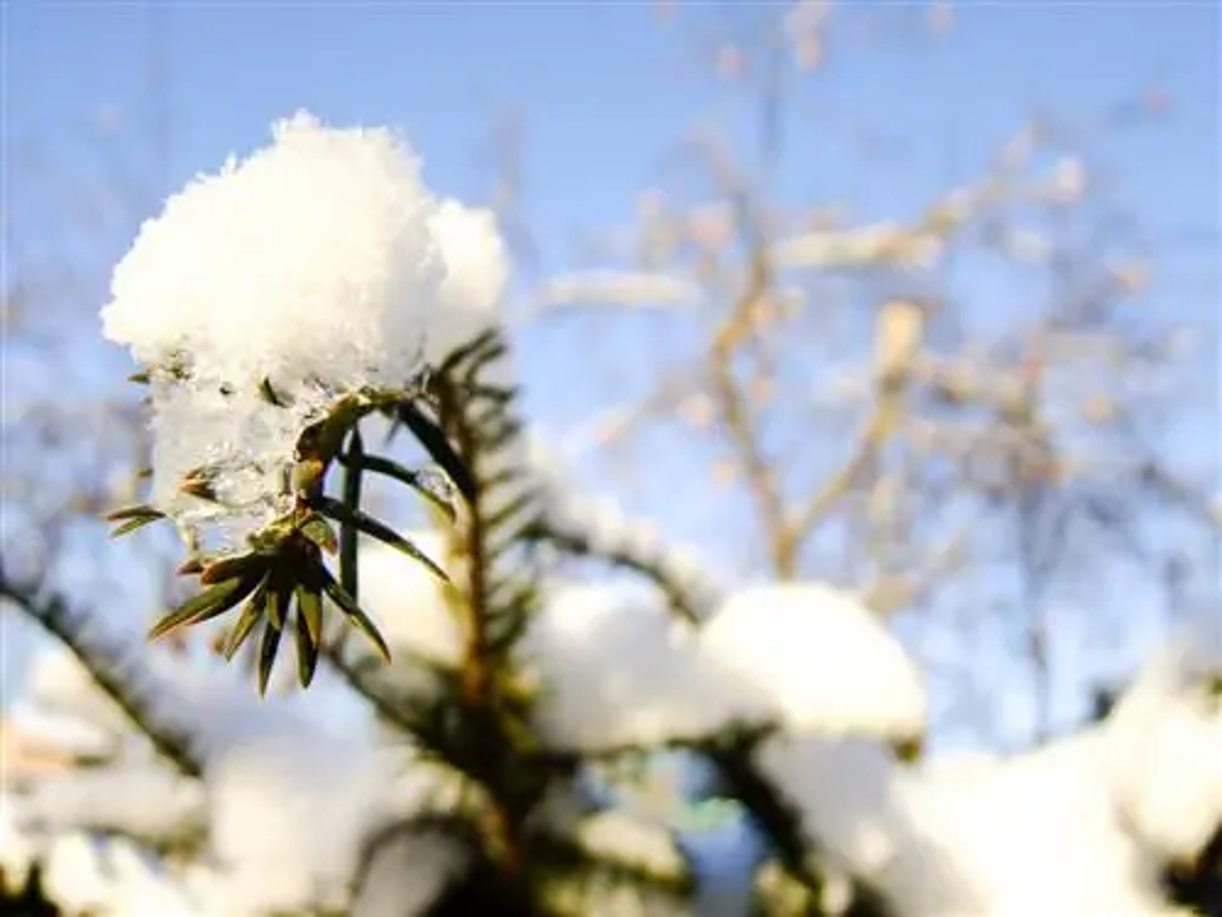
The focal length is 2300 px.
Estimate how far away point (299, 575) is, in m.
0.343
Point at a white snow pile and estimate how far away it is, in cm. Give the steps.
Location: (294, 304)
Endpoints: (152, 500), (421, 182)
Apparent size = sqrt((421 - 152)^2 + (500 - 182)^2) = 417 px
Actual size: about 6.8 cm
Depth = focal length * actual size / apparent size = 2300 * 6.8 / 417 = 37.5 cm
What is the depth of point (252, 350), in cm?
35.8
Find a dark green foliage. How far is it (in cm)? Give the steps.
Location: (304, 534)
Endpoints: (157, 637), (426, 416)
Apparent size = sqrt((426 - 157)^2 + (637 - 416)^2) = 348 px
Actual size: about 5.2 cm
Depth = focal length * actual size / apparent size = 2300 * 5.2 / 348 = 34.4 cm
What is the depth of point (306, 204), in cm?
37.9
